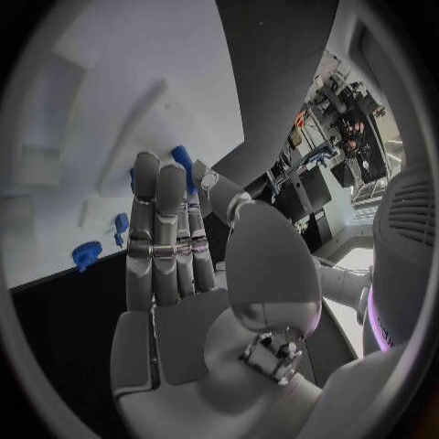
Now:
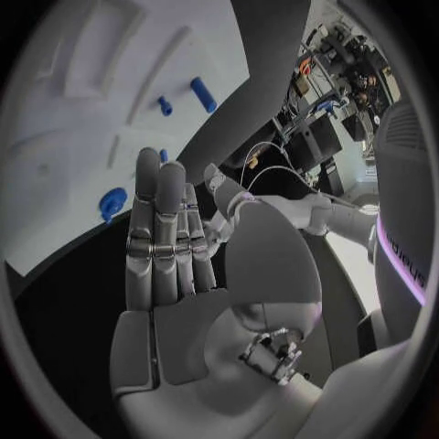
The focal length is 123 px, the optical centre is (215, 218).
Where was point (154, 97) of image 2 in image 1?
[124, 167]
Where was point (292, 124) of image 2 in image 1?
[284, 176]
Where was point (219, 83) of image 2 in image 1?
[209, 148]
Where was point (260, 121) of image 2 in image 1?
[253, 176]
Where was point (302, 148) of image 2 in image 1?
[292, 199]
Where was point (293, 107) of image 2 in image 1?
[285, 157]
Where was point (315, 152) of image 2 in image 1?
[305, 203]
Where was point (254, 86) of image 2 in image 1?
[249, 147]
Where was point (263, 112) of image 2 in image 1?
[258, 169]
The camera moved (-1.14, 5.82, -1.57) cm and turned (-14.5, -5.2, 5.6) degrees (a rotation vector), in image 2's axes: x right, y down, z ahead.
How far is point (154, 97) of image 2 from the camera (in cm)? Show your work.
Match in image 1: (124, 167)
Lens distortion: too large to triangulate
Depth ≈ 10.4 cm
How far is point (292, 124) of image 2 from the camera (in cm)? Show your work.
Match in image 1: (284, 176)
Lens distortion: too large to triangulate
Depth ≈ 86.1 cm
